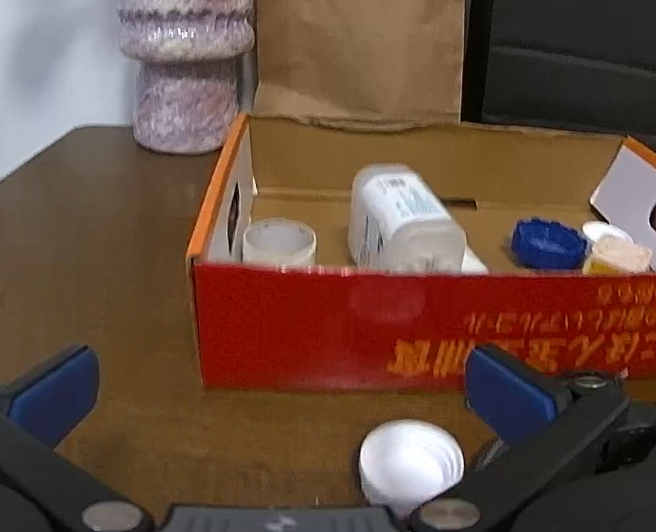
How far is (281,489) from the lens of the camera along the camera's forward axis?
218 millimetres

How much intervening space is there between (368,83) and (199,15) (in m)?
0.170

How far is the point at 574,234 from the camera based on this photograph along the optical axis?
384mm

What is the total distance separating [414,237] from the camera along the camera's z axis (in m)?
0.285

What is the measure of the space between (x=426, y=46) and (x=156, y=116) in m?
0.266

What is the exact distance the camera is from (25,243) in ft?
1.212

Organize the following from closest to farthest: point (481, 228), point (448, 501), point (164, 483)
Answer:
point (448, 501) < point (164, 483) < point (481, 228)

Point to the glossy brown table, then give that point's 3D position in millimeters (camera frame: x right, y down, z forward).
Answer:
[40, 248], at (-197, -9, 363)

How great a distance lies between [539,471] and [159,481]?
0.595 feet

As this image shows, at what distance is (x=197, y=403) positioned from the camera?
10.07 inches

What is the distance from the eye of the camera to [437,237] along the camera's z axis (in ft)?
0.941

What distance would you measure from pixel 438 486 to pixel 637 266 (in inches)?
8.10

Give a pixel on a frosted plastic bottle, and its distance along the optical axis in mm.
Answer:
(397, 217), 293 mm

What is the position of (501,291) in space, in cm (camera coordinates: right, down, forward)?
(7.4, 1.2, 23.9)

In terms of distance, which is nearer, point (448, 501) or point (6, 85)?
point (448, 501)

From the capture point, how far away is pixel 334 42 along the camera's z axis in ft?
1.695

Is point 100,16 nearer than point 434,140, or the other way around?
point 434,140

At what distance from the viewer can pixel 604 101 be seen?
1.573 feet

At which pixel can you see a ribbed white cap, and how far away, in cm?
(410,462), 21.4 cm

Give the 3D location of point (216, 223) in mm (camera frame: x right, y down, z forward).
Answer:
(-54, -21, 278)
